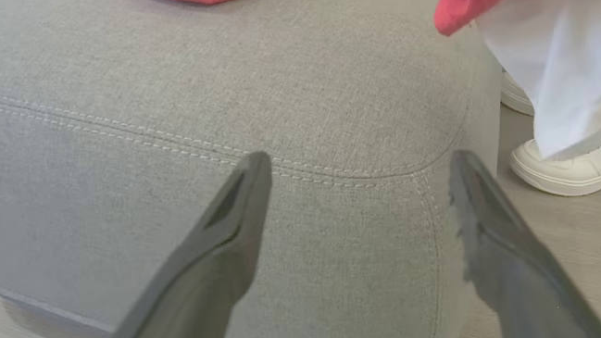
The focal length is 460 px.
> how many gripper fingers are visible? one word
two
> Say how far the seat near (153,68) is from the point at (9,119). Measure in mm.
103 millimeters
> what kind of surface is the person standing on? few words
a light wood-look floor
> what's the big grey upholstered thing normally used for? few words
sitting on
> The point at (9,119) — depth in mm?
338 millimeters
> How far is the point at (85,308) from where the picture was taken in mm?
436 millimeters
